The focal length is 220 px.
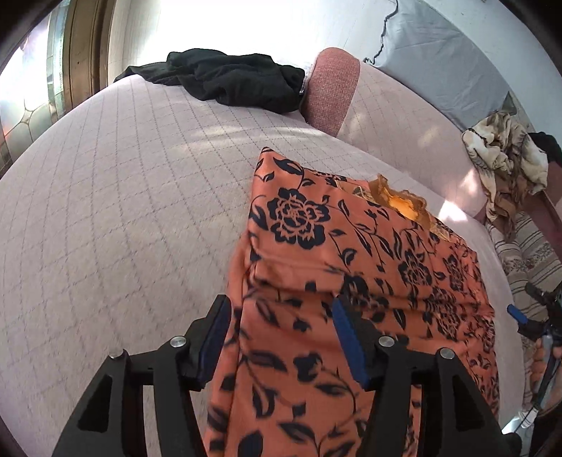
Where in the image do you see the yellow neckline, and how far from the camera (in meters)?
[402,204], 0.348 meters

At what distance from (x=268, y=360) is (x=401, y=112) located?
24.97 inches

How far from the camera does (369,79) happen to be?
1.493 ft

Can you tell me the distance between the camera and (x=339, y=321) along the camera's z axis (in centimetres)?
9.5

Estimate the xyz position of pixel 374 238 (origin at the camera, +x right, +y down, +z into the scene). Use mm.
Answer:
(114, 11, 251)

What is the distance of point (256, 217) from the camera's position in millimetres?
212

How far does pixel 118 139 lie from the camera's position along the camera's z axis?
0.237m

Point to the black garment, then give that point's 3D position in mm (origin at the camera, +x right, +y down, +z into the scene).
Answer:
[227,79], at (-110, -315, 375)

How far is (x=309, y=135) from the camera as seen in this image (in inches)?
16.73

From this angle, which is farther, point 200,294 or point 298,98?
point 298,98

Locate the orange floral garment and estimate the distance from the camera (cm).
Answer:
(352,269), 20.6 cm

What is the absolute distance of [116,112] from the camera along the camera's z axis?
27.9 centimetres

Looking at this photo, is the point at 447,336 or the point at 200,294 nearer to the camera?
the point at 200,294

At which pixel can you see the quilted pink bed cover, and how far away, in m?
(120, 219), 0.171 m

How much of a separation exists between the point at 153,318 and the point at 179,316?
0.068 ft

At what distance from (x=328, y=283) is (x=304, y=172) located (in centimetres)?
15.4

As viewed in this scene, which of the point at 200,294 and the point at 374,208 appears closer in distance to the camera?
the point at 200,294

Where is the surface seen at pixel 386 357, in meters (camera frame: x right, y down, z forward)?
(0.038, 0.045, 0.062)

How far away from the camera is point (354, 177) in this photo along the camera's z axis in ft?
1.214

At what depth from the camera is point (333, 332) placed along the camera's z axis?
158 millimetres

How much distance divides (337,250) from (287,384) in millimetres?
136
